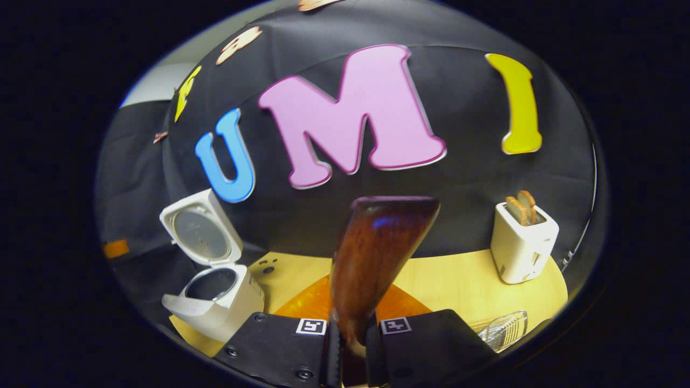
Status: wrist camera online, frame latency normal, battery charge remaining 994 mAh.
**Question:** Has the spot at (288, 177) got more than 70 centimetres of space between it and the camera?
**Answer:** no

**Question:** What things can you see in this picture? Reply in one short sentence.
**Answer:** There are colourful letters on a black backdrop, a white toaster with bread, a white appliance with its lid up, a brown wooden-looking object, and a gripper with printed markers over a light tabletop.

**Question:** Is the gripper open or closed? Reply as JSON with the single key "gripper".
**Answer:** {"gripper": "closed around an object"}

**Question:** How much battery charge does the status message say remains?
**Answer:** 994 mAh

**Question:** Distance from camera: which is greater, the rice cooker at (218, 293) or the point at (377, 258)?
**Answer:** the rice cooker

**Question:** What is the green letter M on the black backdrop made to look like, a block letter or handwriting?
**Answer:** The M is pink, not green; it's a block letter.

